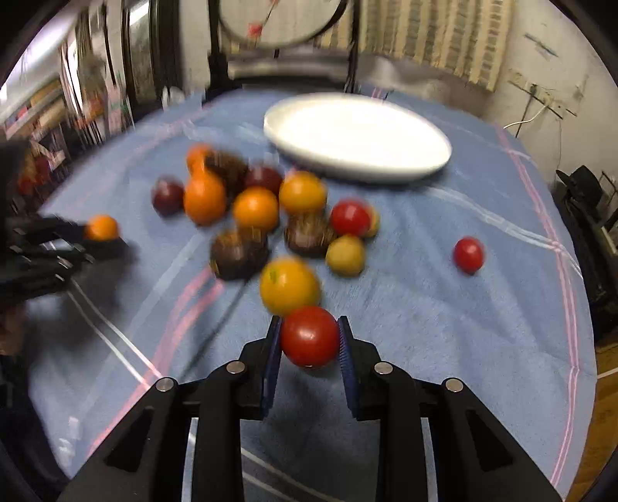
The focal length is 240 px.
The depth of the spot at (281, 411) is 0.120 m.
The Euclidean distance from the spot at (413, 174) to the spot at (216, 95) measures 0.544 m.
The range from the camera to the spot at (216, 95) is 0.464 m.
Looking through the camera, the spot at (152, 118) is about 0.414 m away.
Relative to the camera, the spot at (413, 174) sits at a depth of 0.215 m.
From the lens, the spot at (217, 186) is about 0.186 m away.
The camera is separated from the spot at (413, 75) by 0.751 m.
